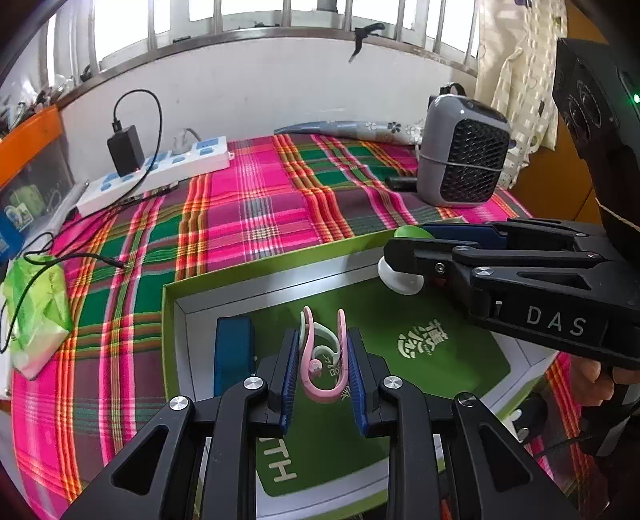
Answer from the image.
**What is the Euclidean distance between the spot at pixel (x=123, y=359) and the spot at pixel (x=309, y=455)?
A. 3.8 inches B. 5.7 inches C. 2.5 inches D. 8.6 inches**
B.

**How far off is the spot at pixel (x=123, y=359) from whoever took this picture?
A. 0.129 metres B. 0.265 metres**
A.

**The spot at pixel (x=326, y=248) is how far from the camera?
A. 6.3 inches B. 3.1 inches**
A.

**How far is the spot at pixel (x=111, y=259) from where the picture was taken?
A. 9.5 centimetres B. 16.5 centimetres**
B.

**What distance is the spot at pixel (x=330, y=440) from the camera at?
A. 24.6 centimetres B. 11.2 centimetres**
B.

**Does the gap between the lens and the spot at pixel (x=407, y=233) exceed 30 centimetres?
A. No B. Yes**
A.

